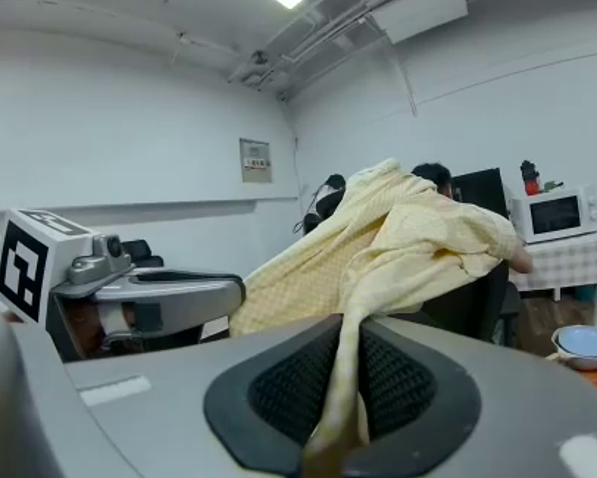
is the point at (437, 21) behind the point at (234, 28) depth-wise Answer: No.
Is it the point at (525, 231) or the point at (384, 150) that's farther from the camera? Answer: point at (384, 150)
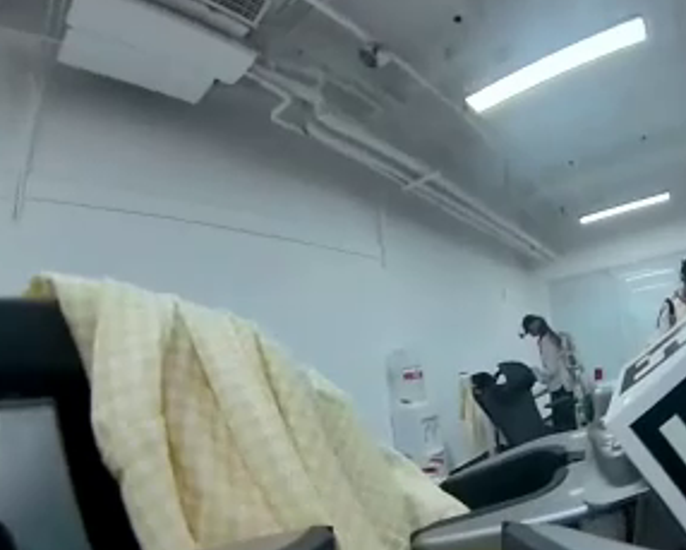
is the point at (600, 260) behind the point at (286, 186) depth-wise Answer: Yes.
Is it the point at (452, 238) or the point at (435, 524) that's farther from the camera? Answer: point at (452, 238)
